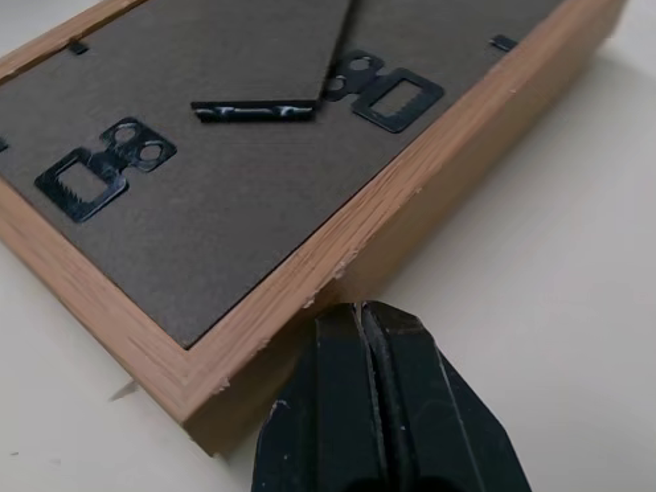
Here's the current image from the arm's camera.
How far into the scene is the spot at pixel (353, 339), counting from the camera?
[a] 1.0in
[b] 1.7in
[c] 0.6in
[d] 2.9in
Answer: d
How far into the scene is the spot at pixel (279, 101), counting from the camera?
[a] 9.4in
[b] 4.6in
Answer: b
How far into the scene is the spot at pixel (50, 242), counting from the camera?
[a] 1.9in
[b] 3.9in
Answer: b
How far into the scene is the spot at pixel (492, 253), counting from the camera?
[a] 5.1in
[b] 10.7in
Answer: a
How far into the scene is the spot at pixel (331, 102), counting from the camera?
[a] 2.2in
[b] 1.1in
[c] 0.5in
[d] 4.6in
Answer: d
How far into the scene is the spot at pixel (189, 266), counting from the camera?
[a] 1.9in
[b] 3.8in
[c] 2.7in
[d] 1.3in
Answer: b
